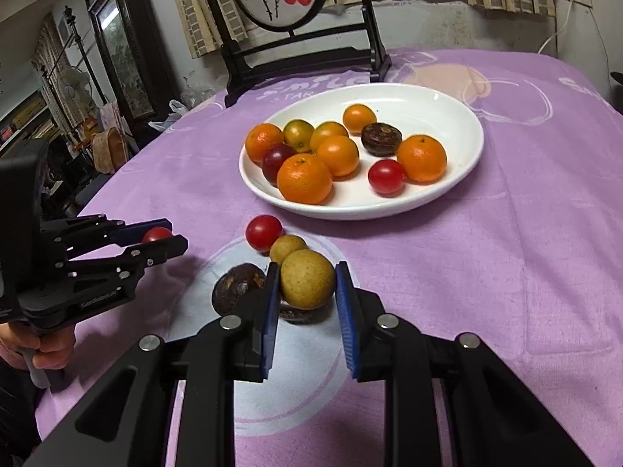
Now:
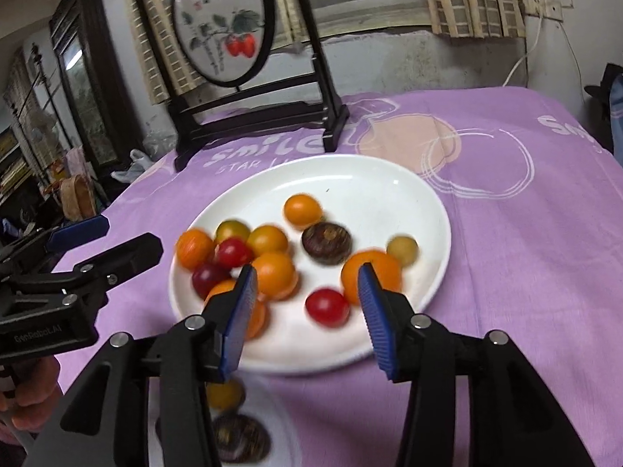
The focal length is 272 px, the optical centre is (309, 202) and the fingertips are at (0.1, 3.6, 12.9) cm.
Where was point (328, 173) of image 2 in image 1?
[378, 97]
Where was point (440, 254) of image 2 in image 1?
[474, 150]
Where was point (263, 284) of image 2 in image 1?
[330, 161]
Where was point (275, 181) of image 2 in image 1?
[331, 101]
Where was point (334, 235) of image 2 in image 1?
[389, 131]
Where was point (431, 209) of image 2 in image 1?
[467, 120]
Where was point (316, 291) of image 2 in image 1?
[378, 162]
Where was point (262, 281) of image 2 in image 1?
[330, 158]
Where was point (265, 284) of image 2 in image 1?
[332, 160]
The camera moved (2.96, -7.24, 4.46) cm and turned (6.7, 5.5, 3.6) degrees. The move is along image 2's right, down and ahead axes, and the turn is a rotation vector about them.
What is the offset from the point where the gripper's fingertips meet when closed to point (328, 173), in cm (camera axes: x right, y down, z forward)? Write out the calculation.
Match in image 1: (378, 97)
Lens distortion: too large to triangulate
Depth ≈ 32.3 cm
Right of the camera = (x - centre x) × depth / focal length = (328 - 309) × 32.3 / 272 = 2.3 cm
Down from the camera = (y - centre y) × depth / focal length = (173 - 202) × 32.3 / 272 = -3.4 cm
Offset = (right, down, depth) - fingertips = (2.3, -3.4, 32.3) - (0.1, 3.6, 12.9) = (2.2, -7.0, 19.4) cm
Between the fingers? no
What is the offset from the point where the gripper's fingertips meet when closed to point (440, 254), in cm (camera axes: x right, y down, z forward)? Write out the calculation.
Match in image 1: (474, 150)
Lens distortion: too large to triangulate
Depth ≈ 17.6 cm
Right of the camera ≈ 9.3 cm
Down from the camera ≈ 3.8 cm
Offset = (right, down, depth) - fingertips = (9.3, 3.8, 17.6) - (0.1, 3.6, 12.9) = (9.2, 0.2, 4.7) cm
Between the fingers? no
